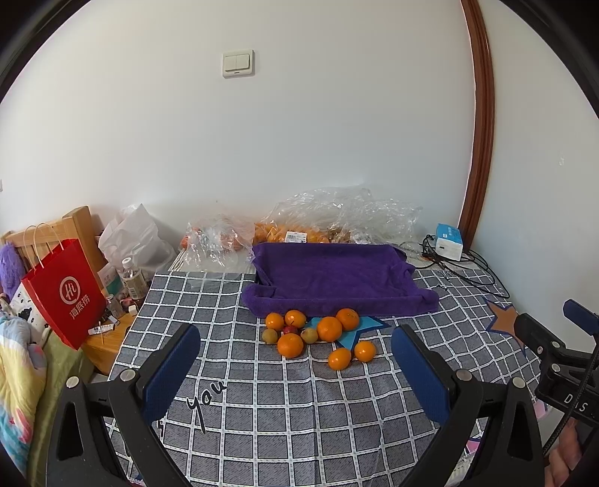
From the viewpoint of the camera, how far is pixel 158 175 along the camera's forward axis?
23.91 inches

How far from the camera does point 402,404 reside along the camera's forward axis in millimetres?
250

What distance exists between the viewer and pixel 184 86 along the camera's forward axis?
0.467m

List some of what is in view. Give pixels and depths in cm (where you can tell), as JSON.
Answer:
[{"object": "red paper bag", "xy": [63, 292]}, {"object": "grey checked tablecloth", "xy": [285, 404], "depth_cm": 26.2}, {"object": "purple towel", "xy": [337, 278], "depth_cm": 49.7}]

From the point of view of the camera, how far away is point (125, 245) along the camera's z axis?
52.7cm

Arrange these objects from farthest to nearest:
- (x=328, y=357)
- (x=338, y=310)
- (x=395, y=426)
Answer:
(x=338, y=310)
(x=328, y=357)
(x=395, y=426)

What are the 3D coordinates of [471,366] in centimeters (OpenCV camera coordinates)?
(30.2, 18.3, 27.7)

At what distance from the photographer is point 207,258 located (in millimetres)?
509

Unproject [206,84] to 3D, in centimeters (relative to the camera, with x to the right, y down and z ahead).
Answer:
(-25.3, -49.6, 47.3)

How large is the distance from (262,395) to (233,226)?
41.1 centimetres

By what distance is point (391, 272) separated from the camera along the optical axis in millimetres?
509

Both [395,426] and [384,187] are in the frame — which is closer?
[395,426]

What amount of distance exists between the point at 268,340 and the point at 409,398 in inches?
9.25

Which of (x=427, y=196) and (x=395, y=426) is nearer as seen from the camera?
(x=395, y=426)

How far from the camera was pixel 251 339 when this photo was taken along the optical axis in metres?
0.355

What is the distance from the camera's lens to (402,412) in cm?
24.0

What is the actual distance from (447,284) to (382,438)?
1.343ft

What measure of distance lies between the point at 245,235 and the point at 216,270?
0.375 ft
